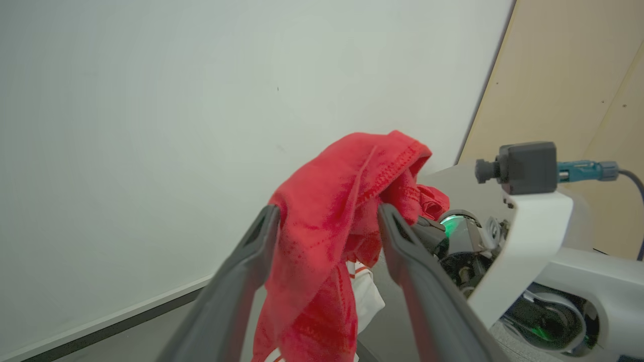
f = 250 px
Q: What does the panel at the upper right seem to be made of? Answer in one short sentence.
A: It looks like pale wood or a wood-like board.
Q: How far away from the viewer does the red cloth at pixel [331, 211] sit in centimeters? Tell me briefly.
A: Somewhere near 11.1 cm.
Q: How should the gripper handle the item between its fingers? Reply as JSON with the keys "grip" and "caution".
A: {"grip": "pinch a fold firmly between both fingers", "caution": "keep loose ends from catching on the robot arm nearby"}
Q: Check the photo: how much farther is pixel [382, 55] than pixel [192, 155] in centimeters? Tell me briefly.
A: 24.7 cm behind.
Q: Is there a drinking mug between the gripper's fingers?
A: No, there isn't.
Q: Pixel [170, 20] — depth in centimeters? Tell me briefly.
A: Estimated at 43.1 cm.
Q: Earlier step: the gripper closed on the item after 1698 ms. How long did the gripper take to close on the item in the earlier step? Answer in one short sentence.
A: It took 1698 ms to close on the item.
